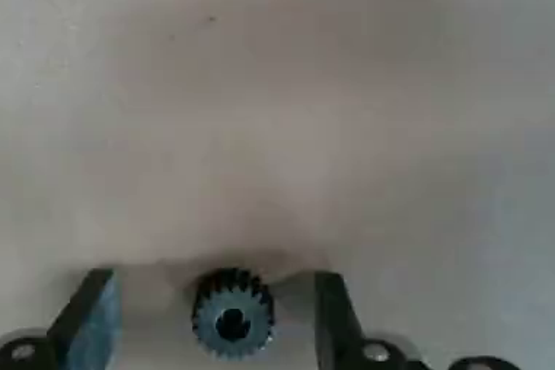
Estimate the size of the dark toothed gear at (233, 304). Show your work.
Physical span ≈ 2.2 cm
Opposite edges: (233, 268), (233, 357)
Span in the image = 357 − 268 = 89 px
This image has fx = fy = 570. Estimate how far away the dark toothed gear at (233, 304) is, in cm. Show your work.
Distance = focal length × physical span ÷ span in the image = 570 × 2.2 ÷ 89 = 14.1 cm
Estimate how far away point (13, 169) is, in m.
0.150
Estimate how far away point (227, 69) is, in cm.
14.7
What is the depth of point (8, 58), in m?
0.146
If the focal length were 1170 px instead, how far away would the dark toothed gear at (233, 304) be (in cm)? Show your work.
Distance = focal length × physical span ÷ span in the image = 1170 × 2.2 ÷ 89 = 28.9 cm
